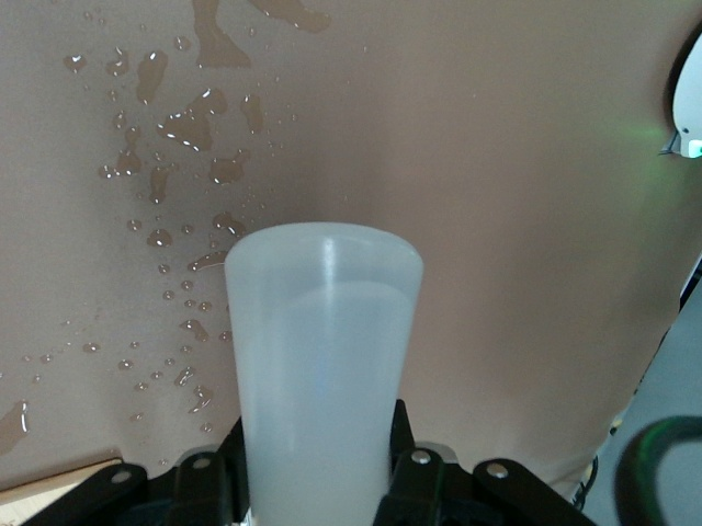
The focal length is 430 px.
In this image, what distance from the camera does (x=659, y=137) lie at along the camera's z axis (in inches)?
18.72

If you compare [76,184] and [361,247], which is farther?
[76,184]

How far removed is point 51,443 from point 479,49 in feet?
1.601

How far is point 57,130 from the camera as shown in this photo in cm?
25.6

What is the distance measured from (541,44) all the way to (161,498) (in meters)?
0.409

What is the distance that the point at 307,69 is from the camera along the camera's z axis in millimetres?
295

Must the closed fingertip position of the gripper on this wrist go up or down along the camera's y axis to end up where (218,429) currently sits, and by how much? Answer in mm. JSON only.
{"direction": "down", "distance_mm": 108}

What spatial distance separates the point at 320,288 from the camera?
120 mm

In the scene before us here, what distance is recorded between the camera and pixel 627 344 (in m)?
0.698

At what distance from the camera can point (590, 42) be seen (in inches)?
14.79

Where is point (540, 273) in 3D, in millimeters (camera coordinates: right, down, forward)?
(226, 11, 512)

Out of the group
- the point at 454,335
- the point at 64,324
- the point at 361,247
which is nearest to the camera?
the point at 361,247

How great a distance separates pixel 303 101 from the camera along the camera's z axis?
30.5cm

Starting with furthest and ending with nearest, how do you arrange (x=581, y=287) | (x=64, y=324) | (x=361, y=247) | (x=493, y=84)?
(x=581, y=287) > (x=493, y=84) > (x=64, y=324) > (x=361, y=247)

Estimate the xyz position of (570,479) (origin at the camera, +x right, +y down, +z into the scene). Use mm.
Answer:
(468, 463, 906)

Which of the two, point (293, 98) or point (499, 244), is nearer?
point (293, 98)

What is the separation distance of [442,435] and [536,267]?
0.278 metres

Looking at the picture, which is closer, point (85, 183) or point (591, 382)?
point (85, 183)

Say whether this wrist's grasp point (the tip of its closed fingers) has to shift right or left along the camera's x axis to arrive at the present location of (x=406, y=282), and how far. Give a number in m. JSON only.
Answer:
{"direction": "right", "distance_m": 0.028}

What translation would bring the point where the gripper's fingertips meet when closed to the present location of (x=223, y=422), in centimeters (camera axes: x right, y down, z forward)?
(-12.2, 10.1, 26.5)

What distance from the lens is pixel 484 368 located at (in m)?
0.565

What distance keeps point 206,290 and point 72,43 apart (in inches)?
7.42

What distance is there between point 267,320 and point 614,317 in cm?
66.7

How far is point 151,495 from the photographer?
108 mm

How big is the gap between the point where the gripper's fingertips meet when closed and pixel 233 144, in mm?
213

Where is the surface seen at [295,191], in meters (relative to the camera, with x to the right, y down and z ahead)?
(-0.046, -0.058, 0.336)

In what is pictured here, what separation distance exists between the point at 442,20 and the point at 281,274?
0.283m
